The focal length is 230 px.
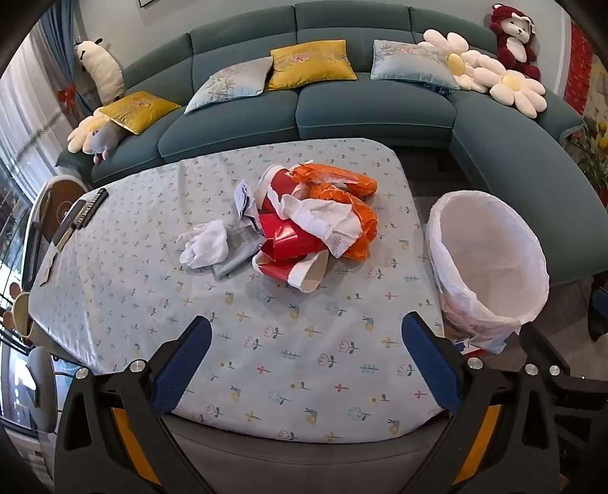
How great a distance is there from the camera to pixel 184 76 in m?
1.100

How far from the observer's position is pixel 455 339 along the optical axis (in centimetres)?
29.9

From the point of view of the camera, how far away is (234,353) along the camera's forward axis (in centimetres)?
27.3

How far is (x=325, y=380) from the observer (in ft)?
0.797

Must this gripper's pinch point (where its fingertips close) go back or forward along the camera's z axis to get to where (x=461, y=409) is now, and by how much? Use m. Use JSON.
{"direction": "back", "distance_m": 0.085}

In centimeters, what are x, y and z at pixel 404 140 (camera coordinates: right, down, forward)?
(44.2, -47.1, 89.2)

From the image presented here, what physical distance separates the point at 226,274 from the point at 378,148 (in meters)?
0.419

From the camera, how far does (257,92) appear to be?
890mm

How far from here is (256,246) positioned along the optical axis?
1.161 feet

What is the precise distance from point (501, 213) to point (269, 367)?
47.6 cm

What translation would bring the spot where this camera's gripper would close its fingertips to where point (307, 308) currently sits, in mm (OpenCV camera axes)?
(4, 46, 169)

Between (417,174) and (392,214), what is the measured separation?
34.30 inches

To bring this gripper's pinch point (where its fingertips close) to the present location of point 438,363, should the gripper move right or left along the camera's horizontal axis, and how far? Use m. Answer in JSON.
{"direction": "right", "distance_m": 0.052}

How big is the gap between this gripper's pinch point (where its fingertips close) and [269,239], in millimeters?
156

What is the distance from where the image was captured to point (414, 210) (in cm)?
36.7

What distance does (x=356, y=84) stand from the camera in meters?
0.833

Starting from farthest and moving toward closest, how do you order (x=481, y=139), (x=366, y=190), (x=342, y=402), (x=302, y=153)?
1. (x=481, y=139)
2. (x=302, y=153)
3. (x=366, y=190)
4. (x=342, y=402)

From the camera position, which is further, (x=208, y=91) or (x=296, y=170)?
(x=208, y=91)

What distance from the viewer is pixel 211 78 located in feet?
3.054

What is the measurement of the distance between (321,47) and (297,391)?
1.371m

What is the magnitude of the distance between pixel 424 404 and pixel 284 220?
11.44 inches

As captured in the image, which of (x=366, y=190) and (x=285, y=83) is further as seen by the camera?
(x=285, y=83)

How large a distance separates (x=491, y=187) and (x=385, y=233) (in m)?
0.543

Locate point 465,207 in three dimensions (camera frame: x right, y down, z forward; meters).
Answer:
(0.299, -0.073, 0.355)

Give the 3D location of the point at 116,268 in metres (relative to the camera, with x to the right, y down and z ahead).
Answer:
(-0.410, 0.048, 0.386)

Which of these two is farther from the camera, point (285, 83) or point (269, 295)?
point (285, 83)

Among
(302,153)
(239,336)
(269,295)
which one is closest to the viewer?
(239,336)
